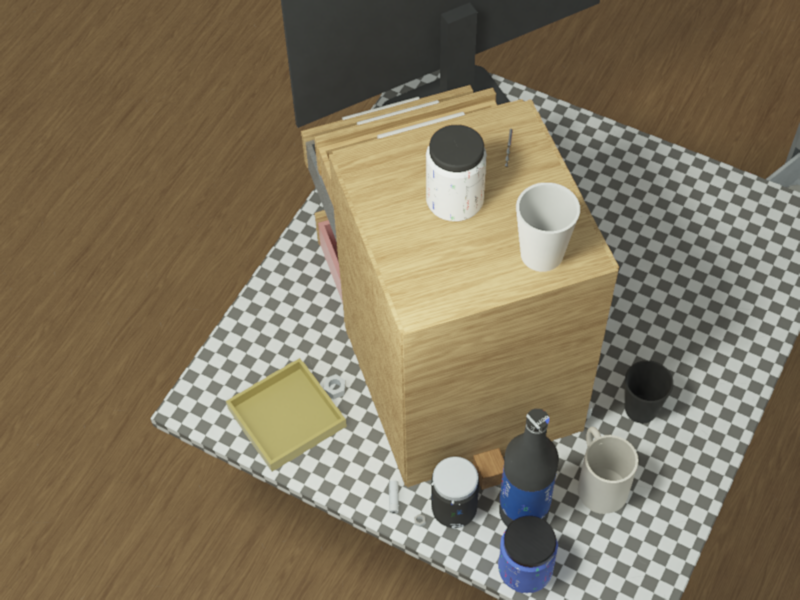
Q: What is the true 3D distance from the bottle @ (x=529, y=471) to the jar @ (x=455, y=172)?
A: about 0.45 m
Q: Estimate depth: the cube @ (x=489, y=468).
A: about 2.06 m
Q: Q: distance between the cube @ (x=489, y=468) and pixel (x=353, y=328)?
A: about 0.31 m
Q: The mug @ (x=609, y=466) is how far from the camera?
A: about 2.09 m
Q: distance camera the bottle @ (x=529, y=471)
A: about 1.88 m
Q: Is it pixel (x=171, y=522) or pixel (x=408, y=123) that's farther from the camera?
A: pixel (x=171, y=522)
